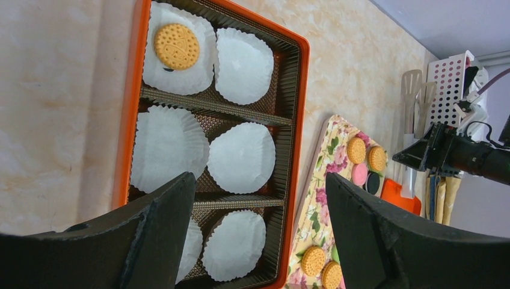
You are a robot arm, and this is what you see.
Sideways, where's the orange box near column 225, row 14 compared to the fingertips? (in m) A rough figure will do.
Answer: Left by 0.04 m
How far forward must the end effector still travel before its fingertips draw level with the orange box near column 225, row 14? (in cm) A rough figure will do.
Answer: 21 cm
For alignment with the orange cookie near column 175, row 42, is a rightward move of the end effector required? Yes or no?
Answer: No
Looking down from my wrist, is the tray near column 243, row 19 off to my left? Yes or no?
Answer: Yes
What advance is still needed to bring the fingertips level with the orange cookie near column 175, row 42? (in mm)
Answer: 181 mm
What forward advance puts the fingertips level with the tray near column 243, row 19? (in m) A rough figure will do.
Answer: 0.22 m
